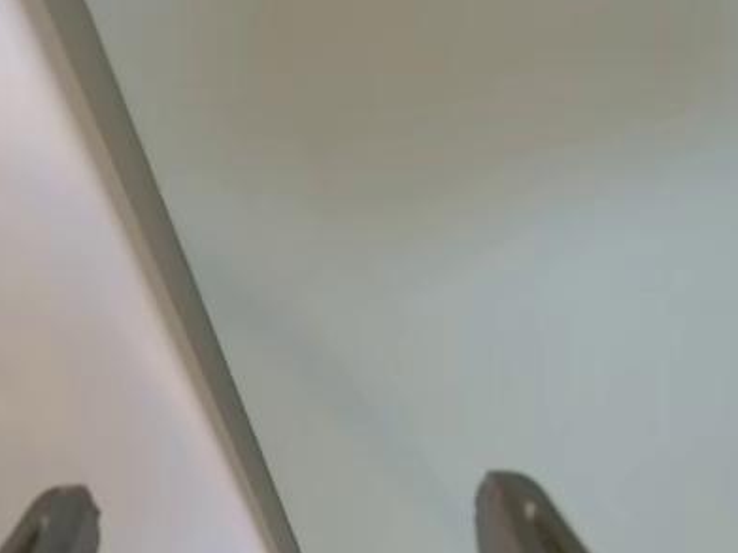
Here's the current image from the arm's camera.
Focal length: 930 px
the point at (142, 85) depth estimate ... 8.0 in
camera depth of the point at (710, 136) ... 8.6 in
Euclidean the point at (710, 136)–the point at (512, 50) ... 2.0 in
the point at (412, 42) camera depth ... 7.9 in
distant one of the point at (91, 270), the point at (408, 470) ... the point at (408, 470)
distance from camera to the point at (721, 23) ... 8.0 in
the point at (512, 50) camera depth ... 8.0 in
